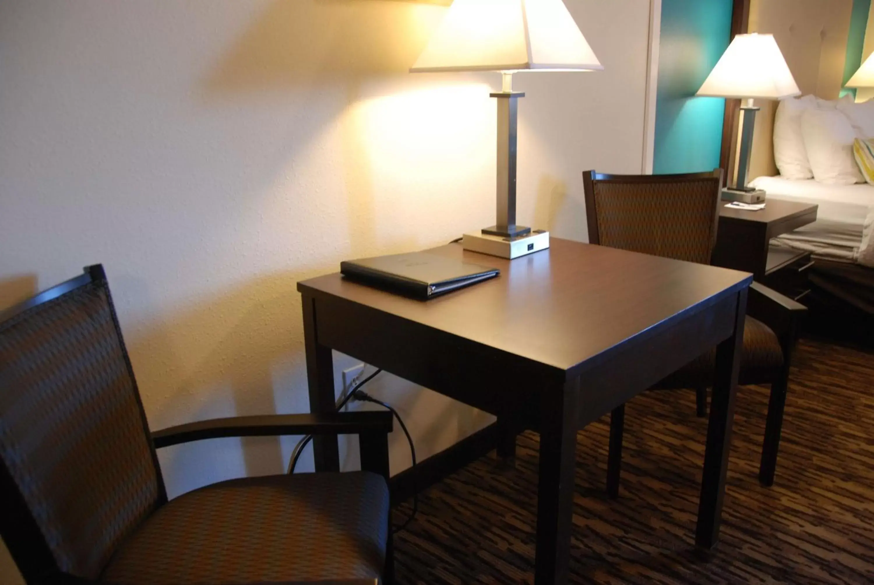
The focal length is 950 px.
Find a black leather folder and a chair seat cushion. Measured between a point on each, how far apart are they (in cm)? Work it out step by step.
Black leather folder: at (415, 273), depth ≈ 223.1 cm
Chair seat cushion: at (751, 361), depth ≈ 263.1 cm
Difference in the image plane ≈ 95.4 cm
Depth difference = 263.1 − 223.1 = 40.0 cm
Distance = √(difference in the image plane² + depth difference²) = √(95.4² + 40.0²) = 103.4 cm
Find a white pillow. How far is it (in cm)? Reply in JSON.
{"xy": [792, 138], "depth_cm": 437.5}
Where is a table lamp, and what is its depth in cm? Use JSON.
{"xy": [750, 83], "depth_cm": 358.6}
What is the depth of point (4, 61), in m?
1.93
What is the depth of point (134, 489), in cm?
193.8
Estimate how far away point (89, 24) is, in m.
2.01
